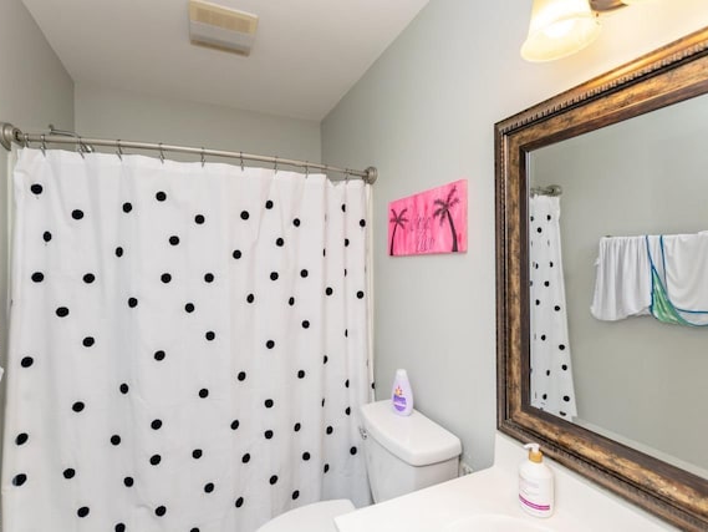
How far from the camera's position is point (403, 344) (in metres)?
1.44

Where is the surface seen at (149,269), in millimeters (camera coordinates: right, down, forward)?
(-818, 15, 1241)

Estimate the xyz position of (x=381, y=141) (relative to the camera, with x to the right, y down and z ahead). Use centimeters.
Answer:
(13, -62, 159)

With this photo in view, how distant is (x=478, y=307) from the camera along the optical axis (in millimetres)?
1067

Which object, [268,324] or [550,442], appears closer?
[550,442]

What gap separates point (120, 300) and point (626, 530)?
5.32ft

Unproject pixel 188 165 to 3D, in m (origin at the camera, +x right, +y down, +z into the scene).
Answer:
(-0.69, -0.42, 1.30)

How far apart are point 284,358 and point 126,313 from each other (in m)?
0.67

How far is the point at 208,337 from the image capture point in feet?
4.34

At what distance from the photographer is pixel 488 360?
1.04 metres

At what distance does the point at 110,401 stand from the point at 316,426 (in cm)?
87

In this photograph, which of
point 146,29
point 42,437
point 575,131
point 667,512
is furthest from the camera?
point 146,29

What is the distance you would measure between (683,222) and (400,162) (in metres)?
1.00

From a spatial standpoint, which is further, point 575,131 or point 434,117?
point 434,117

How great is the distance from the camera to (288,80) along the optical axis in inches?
71.9

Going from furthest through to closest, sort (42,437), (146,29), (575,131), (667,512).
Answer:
(146,29), (42,437), (575,131), (667,512)

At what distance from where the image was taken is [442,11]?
1.20 metres

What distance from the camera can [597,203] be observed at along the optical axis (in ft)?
2.54

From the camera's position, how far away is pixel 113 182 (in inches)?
47.2

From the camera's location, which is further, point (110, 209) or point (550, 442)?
point (110, 209)

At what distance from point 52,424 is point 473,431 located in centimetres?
151

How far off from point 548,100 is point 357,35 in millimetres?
992

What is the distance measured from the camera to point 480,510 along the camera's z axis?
80cm
